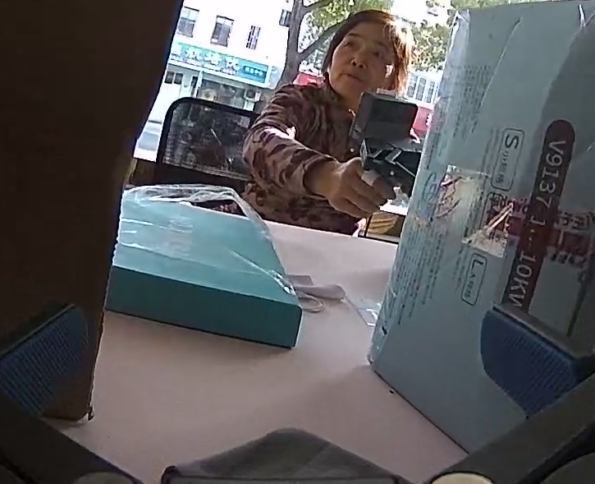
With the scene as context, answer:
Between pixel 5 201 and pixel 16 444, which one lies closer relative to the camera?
pixel 16 444

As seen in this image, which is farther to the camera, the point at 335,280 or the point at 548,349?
the point at 335,280

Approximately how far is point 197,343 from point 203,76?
3245 millimetres

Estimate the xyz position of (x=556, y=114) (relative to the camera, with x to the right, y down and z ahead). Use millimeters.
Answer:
(145, -68, 317)

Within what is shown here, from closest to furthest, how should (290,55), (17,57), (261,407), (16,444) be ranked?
(16,444) < (17,57) < (261,407) < (290,55)

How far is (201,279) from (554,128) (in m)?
0.272

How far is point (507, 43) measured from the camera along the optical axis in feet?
1.187

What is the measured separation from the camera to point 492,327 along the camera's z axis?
141 millimetres

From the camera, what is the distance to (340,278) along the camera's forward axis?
713 mm

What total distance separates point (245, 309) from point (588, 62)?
0.288 metres

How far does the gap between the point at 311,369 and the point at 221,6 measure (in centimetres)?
332.2

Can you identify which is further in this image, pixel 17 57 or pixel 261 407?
pixel 261 407

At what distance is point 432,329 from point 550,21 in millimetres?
207

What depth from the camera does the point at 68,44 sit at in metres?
0.226

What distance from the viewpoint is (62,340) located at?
0.125m

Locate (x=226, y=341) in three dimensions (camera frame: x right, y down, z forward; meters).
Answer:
(-0.051, 0.073, 0.443)

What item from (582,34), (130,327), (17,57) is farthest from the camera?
(130,327)

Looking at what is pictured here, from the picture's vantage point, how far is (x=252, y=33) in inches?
136.37

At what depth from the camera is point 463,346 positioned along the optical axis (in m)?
0.366

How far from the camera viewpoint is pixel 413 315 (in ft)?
1.365

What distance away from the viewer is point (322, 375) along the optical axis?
429 millimetres

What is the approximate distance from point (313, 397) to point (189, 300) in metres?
0.120

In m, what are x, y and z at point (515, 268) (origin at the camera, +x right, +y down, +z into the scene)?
(0.123, 0.017, 0.335)
